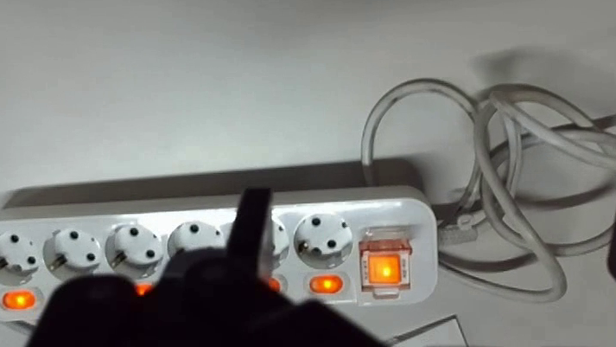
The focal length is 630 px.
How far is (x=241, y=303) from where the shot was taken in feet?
0.35

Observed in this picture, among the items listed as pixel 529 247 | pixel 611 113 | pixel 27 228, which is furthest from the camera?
pixel 611 113

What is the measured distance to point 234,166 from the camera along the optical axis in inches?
18.04

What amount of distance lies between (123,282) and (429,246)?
0.33 meters

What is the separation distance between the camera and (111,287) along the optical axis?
11.0cm

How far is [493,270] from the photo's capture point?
0.47 metres

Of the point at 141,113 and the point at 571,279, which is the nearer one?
the point at 141,113

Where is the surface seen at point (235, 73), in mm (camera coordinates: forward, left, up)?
(443, 51, 70)

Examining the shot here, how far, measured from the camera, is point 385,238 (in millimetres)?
415

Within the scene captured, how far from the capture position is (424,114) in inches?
17.81

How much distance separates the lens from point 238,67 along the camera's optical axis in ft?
1.45

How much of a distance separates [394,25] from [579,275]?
235 millimetres

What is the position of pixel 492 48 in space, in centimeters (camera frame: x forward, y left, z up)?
(44.0, -13.0, 8.8)

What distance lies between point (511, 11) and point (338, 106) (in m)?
0.14

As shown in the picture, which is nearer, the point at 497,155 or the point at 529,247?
the point at 529,247

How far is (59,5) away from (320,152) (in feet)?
0.67

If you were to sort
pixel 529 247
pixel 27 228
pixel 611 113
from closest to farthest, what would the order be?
pixel 529 247
pixel 27 228
pixel 611 113

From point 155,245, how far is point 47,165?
0.10 metres

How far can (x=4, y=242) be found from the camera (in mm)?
446

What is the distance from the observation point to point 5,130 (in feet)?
1.48

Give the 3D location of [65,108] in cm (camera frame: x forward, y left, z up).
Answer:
(44.8, 17.0, 4.6)

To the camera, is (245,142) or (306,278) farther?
(245,142)

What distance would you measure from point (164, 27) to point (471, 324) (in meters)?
0.31
